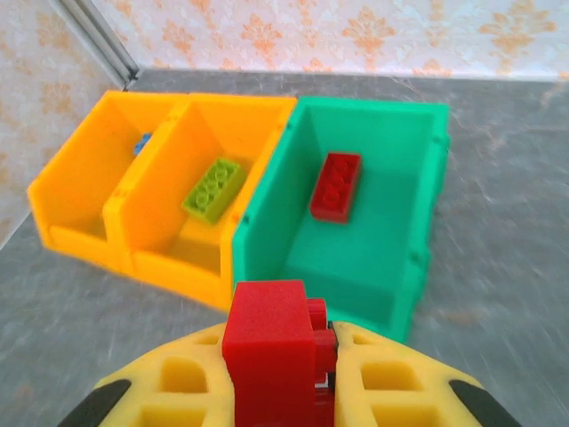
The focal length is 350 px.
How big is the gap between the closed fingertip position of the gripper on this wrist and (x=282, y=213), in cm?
19.0

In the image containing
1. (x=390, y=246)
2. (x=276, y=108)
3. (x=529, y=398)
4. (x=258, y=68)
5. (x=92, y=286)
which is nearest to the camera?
(x=529, y=398)

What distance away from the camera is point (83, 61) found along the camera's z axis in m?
0.549

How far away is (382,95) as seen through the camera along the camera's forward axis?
0.383 m

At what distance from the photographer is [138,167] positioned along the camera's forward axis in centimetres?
30.6

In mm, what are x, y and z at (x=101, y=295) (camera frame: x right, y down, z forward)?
(-186, 85, 344)

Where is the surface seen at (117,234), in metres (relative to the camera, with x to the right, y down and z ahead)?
(-0.144, 0.020, 0.293)

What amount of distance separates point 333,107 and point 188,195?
0.164m

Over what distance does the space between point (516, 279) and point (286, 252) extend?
6.88 inches

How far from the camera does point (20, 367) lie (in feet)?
1.071

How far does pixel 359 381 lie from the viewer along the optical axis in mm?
64

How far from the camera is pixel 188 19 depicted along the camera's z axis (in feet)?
1.550

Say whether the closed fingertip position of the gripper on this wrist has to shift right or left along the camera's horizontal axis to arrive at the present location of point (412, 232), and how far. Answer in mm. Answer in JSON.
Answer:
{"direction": "right", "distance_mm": 74}

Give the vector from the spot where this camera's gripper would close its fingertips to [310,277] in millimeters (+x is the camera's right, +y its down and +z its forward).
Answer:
(18, 20, 196)

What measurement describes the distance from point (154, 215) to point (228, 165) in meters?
0.089

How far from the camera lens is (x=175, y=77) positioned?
521mm

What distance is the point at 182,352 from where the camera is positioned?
0.239ft

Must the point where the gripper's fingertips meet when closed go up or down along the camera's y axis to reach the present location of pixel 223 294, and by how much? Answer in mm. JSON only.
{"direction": "down", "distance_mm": 27}

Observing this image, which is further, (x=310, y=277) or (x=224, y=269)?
(x=310, y=277)

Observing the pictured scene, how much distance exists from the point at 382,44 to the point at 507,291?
29.2 centimetres

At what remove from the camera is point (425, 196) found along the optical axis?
216 millimetres

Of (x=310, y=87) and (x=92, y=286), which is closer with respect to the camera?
(x=92, y=286)

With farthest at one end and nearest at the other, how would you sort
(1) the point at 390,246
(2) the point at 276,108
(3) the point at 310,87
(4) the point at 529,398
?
(3) the point at 310,87 → (2) the point at 276,108 → (1) the point at 390,246 → (4) the point at 529,398

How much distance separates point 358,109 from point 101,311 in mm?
301

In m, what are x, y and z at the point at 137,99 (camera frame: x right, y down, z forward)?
(-0.162, -0.120, 0.371)

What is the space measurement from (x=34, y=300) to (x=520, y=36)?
0.561 meters

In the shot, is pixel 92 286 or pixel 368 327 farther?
pixel 92 286
